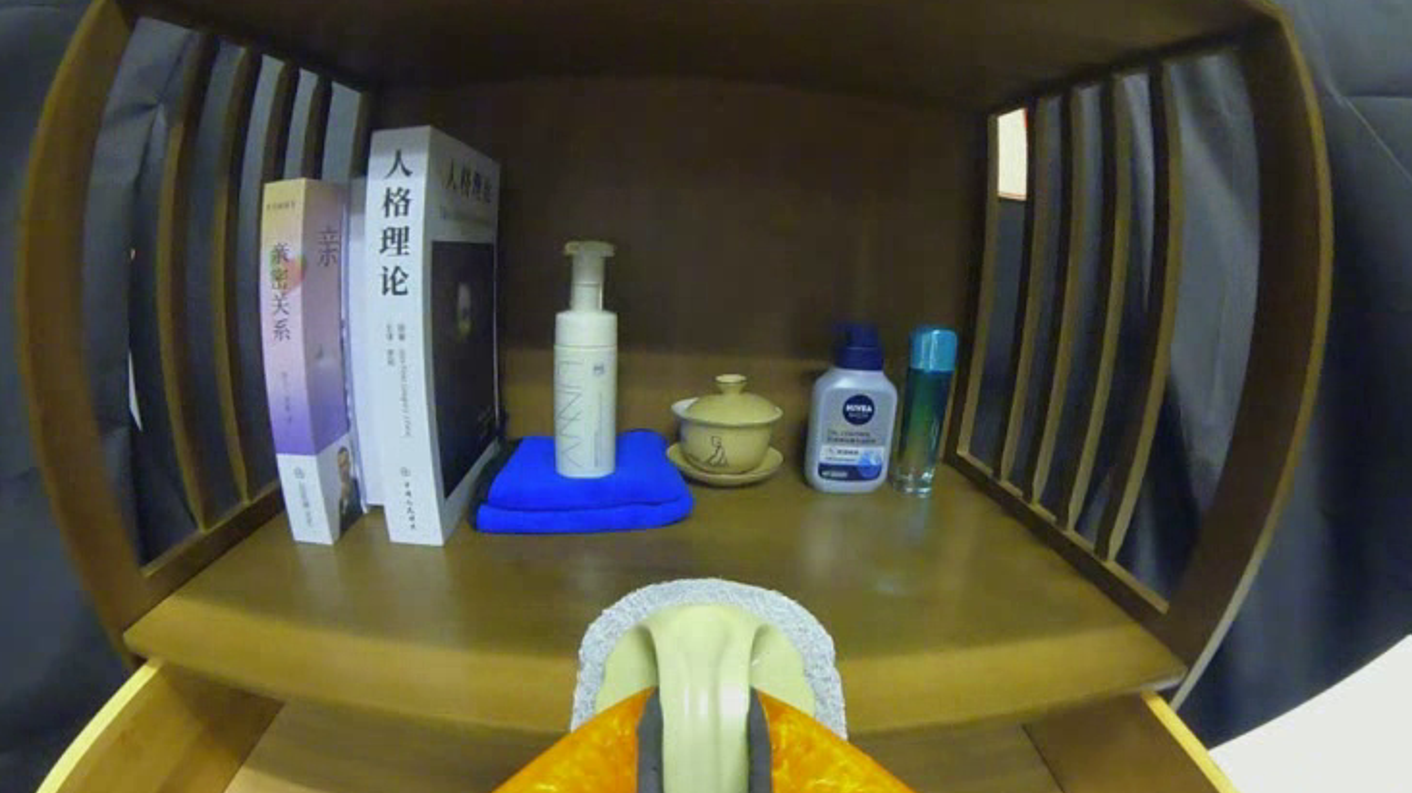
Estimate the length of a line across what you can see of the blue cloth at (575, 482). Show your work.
Actual size ≈ 12.0 cm
Edges: (488, 488), (679, 477)
Apparent size = √((679 − 488)² + (488 − 477)²) = 191 px
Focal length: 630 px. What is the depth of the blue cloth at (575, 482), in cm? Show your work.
Distance = focal length × actual size ÷ apparent size = 630 × 12.0 ÷ 191 = 39.6 cm
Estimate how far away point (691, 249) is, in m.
0.48
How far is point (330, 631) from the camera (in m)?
0.24
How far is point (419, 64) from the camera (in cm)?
35.5
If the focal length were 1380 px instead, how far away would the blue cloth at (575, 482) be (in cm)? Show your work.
Distance = focal length × actual size ÷ apparent size = 1380 × 12.0 ÷ 191 = 86.7 cm
